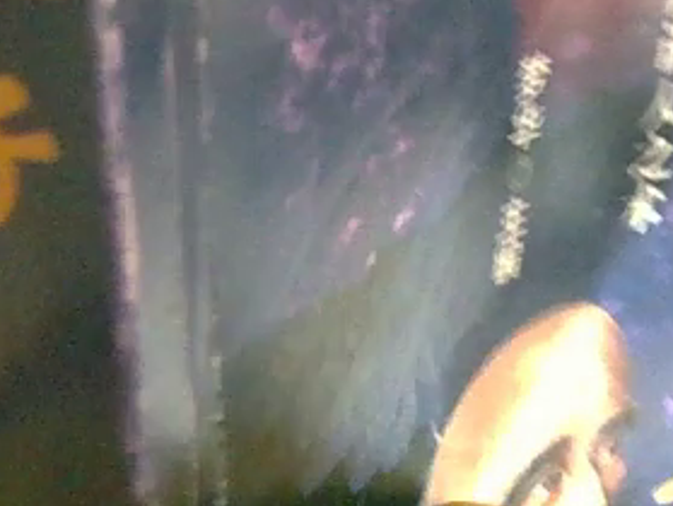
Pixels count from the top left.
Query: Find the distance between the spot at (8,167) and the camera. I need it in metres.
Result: 0.043m
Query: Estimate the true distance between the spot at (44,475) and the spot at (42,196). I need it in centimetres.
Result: 1.6cm
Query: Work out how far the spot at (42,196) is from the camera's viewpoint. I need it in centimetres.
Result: 4.4cm
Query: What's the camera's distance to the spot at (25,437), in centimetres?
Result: 5.0cm
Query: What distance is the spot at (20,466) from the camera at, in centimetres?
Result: 5.0cm
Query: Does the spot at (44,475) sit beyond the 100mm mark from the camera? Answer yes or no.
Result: No
